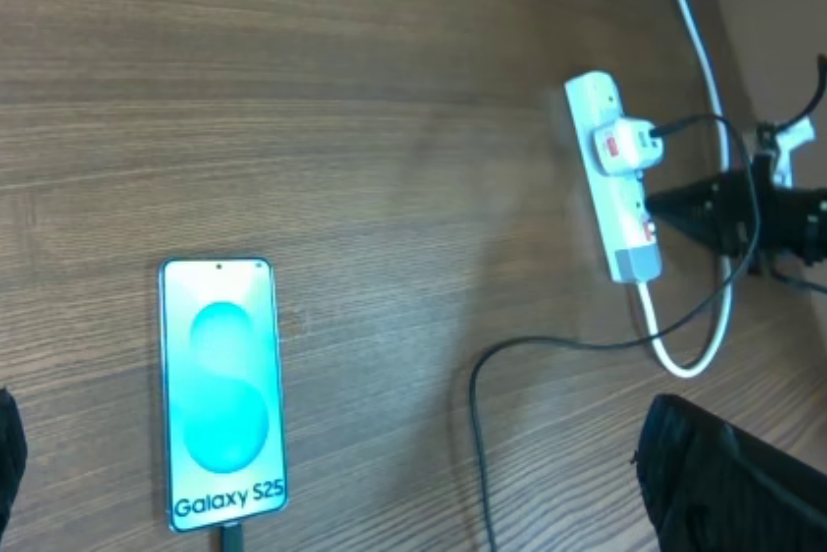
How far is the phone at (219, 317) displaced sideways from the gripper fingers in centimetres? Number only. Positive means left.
+7.0

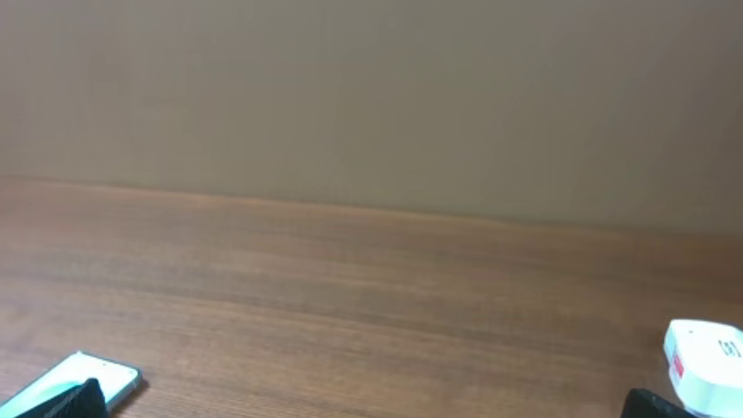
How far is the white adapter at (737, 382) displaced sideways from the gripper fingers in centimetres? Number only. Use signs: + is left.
-20.6

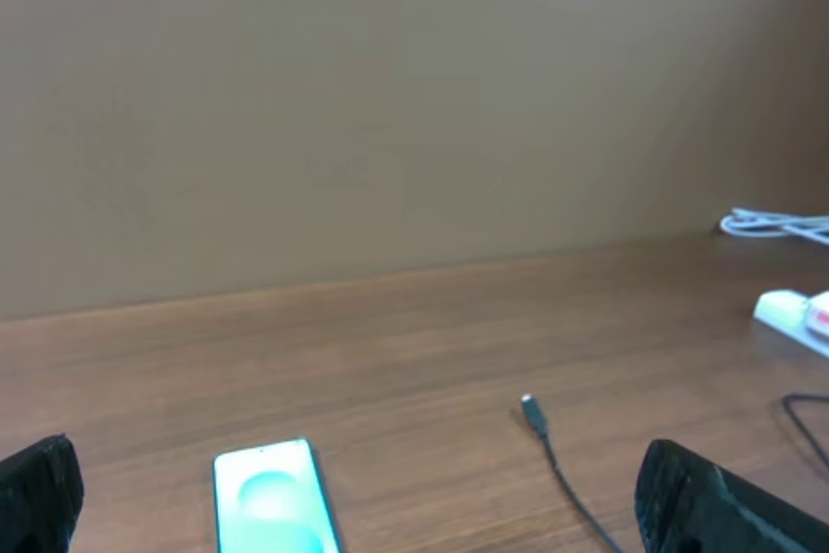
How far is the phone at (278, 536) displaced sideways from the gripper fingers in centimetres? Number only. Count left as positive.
+5.3

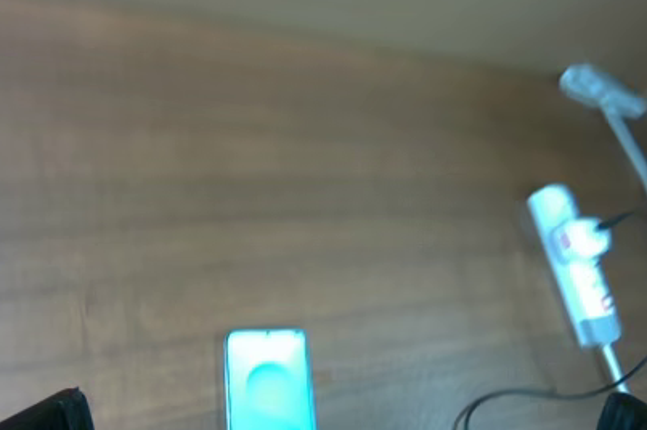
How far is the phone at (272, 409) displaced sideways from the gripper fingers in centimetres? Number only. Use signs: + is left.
+6.3

